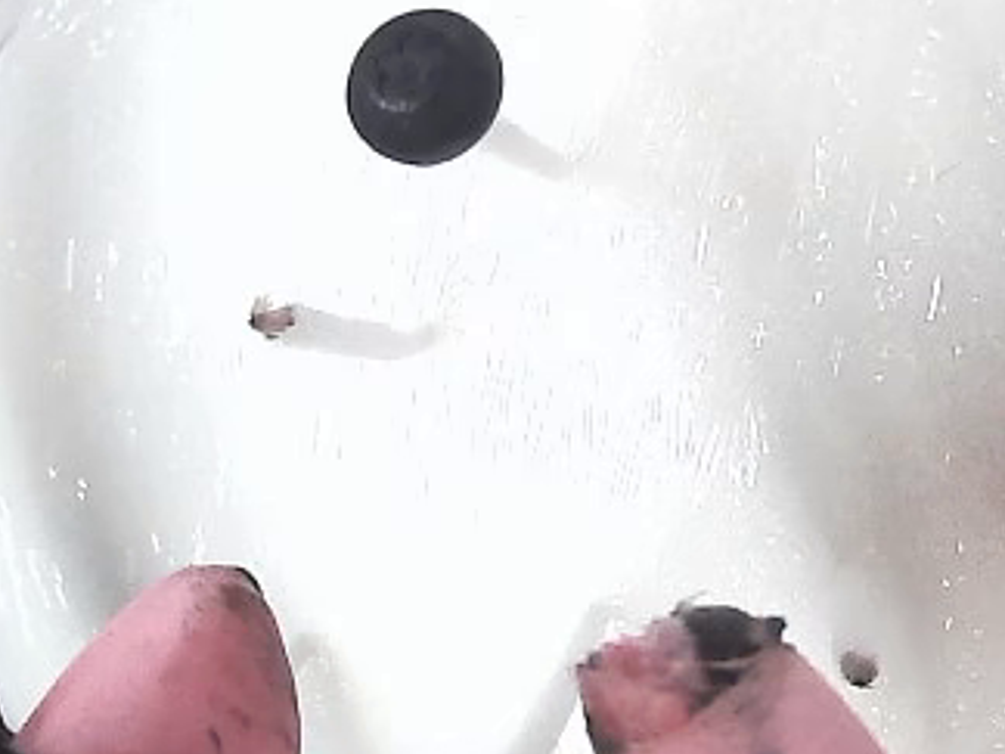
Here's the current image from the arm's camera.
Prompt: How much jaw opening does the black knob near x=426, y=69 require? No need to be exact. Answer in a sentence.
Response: The black knob near x=426, y=69 has a width of 22 millimeters.

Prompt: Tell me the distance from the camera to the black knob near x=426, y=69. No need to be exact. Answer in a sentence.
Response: The black knob near x=426, y=69 sits 156 millimeters from the camera.

